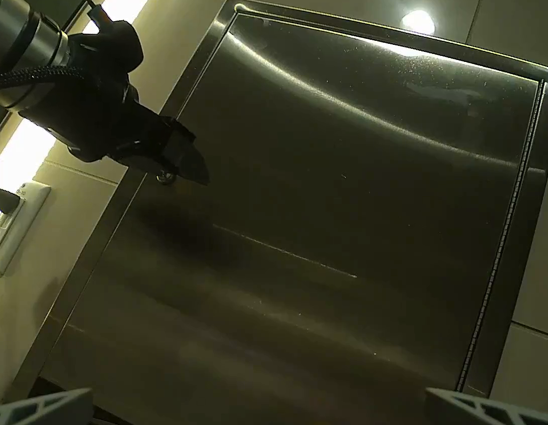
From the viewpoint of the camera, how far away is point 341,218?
506 millimetres

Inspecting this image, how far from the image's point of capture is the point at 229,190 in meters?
0.537

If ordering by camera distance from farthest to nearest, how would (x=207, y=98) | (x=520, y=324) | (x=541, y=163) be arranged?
(x=207, y=98) > (x=541, y=163) > (x=520, y=324)

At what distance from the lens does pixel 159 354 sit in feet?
1.545

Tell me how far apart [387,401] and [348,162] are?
0.819 ft

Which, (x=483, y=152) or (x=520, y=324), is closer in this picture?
(x=520, y=324)

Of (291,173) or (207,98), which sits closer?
(291,173)

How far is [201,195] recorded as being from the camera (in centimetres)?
54.0

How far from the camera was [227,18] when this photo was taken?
0.652m

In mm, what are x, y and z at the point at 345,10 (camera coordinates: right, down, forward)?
(92, -261, 639)

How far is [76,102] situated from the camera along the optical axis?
37.6 cm

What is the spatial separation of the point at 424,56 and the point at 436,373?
36.6 cm

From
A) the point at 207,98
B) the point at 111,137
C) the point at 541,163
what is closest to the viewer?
the point at 111,137

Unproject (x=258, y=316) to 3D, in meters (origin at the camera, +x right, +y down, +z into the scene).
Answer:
(-0.015, 0.101, 0.473)

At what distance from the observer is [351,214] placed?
50.7 centimetres

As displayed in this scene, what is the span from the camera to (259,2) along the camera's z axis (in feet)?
2.182

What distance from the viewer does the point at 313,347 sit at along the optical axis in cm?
45.3

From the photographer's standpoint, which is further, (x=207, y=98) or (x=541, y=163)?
(x=207, y=98)

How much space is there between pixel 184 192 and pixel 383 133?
229 mm

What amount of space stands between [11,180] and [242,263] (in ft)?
1.066

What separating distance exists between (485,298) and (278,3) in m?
0.458

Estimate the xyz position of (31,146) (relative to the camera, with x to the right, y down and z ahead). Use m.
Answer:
(-0.311, -0.089, 0.614)

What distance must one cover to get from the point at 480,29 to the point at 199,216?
41.1 centimetres
